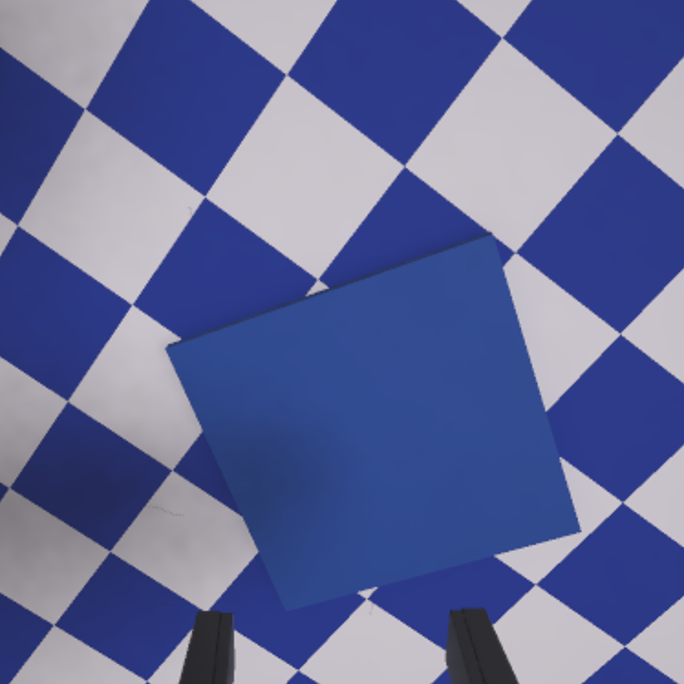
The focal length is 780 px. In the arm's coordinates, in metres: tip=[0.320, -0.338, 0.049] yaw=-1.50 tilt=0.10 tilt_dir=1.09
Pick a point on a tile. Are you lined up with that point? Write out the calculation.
Tile: pixel (381, 427)
Where the gripper would land: (347, 441)
Gap right in the picture: about 0.010 m
Gap up in the picture: about 0.005 m
Picture right, in the arm's axes = (cos(yaw), sin(yaw)) = (cos(-1.50), sin(-1.50)) = (0.071, -0.997)
Picture up, in the arm's axes = (-sin(yaw), cos(yaw)) = (0.997, 0.071)
Move = gap right * picture right + gap up * picture up = 0.010 * (0.071, -0.997) + 0.005 * (0.997, 0.071) = (0.006, -0.010) m
Goal = tip + move = (0.320, -0.338) + (0.006, -0.010) = (0.326, -0.348) m
Length of the move = sqrt(0.006^2 + (-0.010)^2) = 0.012 m
Lined up (within 0.02 m)? 0.012 < 0.02, so yes
